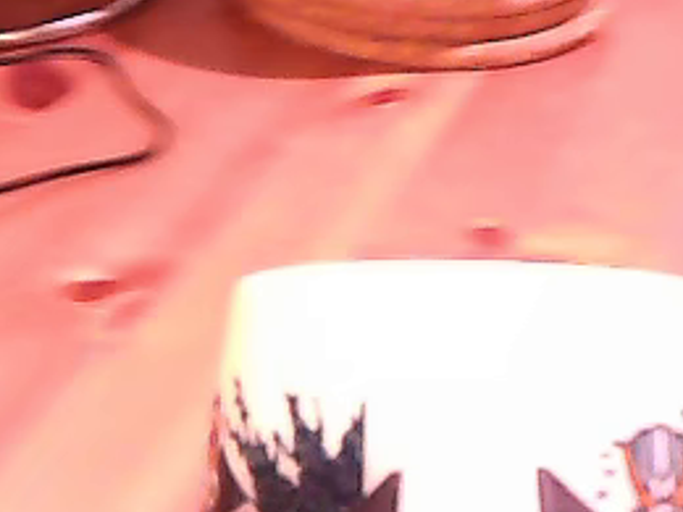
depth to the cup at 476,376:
13.7 cm
